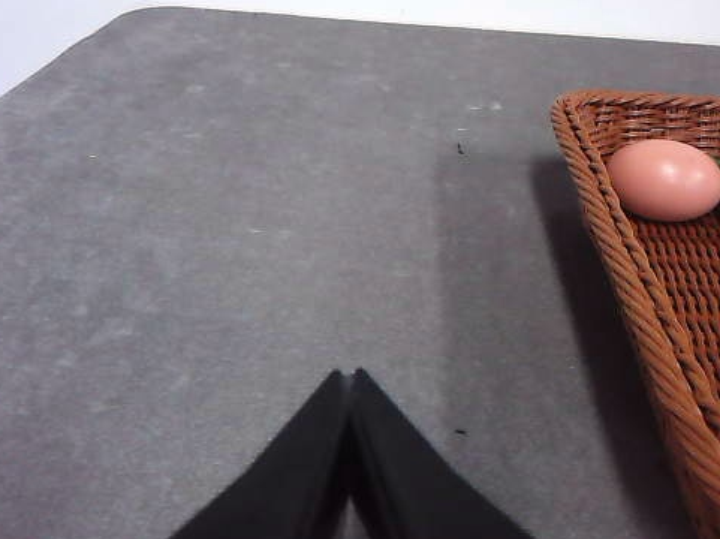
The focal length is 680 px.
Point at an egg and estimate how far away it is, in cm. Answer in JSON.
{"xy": [665, 180], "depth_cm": 35.7}
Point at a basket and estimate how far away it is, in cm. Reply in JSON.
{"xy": [719, 313], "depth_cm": 31.4}
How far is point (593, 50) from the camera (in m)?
0.665
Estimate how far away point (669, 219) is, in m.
0.368
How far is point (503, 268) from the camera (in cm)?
35.8
